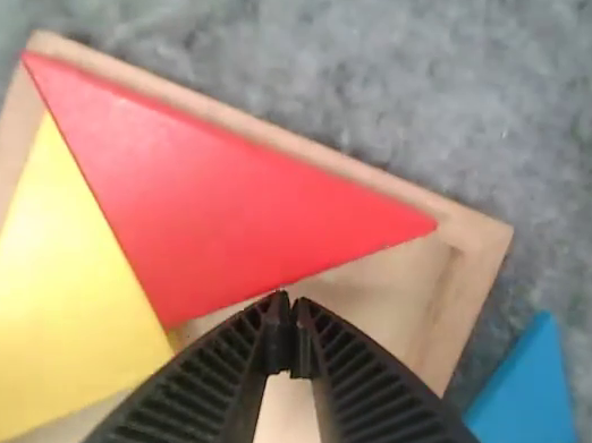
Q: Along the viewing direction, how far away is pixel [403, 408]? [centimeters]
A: About 8.9 cm.
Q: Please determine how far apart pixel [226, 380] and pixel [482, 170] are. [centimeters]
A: About 8.5 cm.
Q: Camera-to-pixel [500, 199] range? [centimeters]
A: About 13.6 cm.
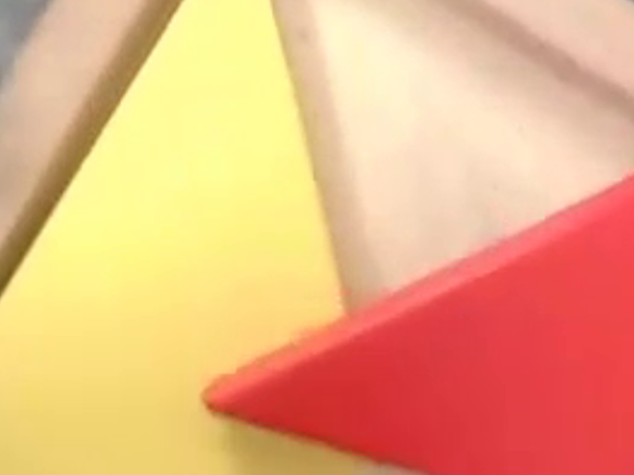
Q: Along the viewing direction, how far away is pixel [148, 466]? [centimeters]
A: About 13.9 cm.
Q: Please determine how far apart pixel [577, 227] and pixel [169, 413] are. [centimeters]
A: About 5.6 cm.
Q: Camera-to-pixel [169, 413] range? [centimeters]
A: About 13.9 cm.
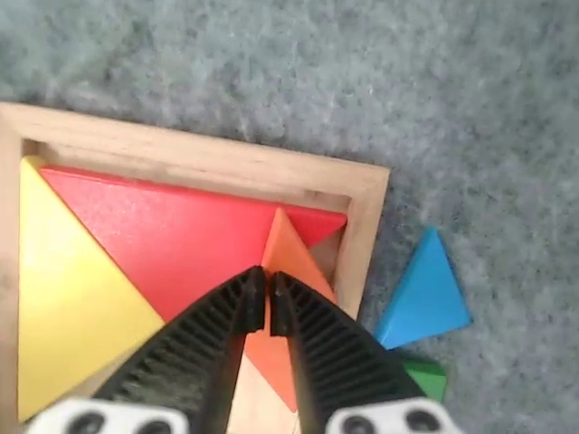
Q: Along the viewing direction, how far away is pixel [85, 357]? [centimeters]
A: About 14.7 cm.
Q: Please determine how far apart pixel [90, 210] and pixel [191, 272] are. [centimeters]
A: About 3.8 cm.
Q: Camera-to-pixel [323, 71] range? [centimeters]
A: About 13.0 cm.
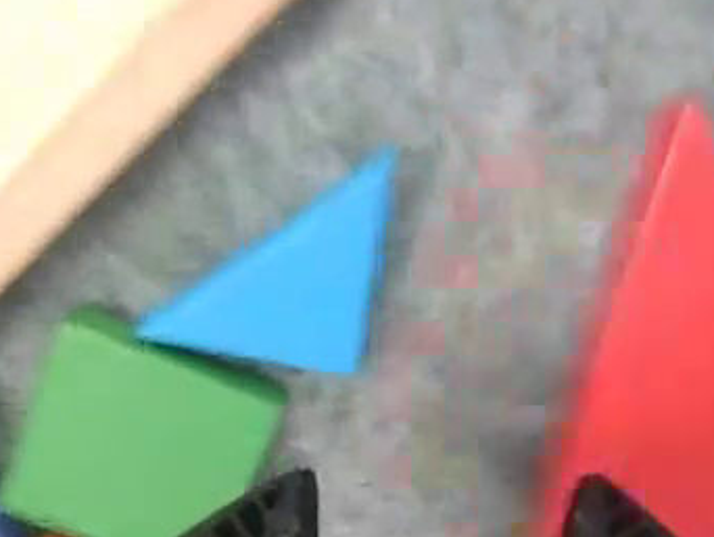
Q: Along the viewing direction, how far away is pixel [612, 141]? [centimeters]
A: About 15.2 cm.
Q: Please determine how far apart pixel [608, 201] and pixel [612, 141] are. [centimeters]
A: About 1.0 cm.
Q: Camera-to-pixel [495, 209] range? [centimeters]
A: About 15.4 cm.
